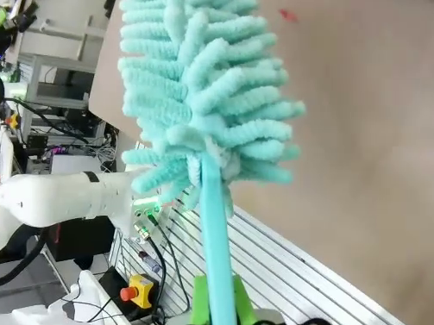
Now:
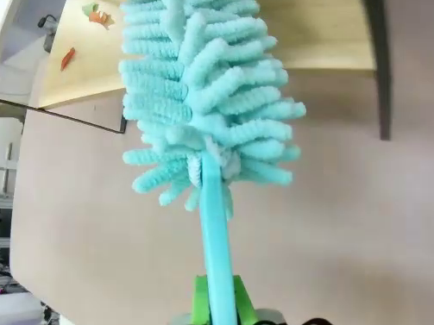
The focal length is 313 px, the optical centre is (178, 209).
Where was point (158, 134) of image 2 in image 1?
moved
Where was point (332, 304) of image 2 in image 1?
[404, 139]
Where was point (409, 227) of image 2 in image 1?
out of view
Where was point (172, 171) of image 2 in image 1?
moved
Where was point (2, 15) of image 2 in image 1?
out of view
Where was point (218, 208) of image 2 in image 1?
moved
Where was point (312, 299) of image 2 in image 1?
[388, 131]
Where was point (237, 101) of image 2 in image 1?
moved
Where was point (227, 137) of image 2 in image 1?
moved
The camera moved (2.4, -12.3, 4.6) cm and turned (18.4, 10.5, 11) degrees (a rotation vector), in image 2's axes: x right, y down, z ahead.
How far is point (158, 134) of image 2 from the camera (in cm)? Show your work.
Same point in image 1: it moved, so can't triangulate
Depth ≈ 13.3 cm
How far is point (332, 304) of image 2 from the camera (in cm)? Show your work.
Same point in image 1: (404, 139)
Lens distortion: too large to triangulate
Depth ≈ 30.0 cm
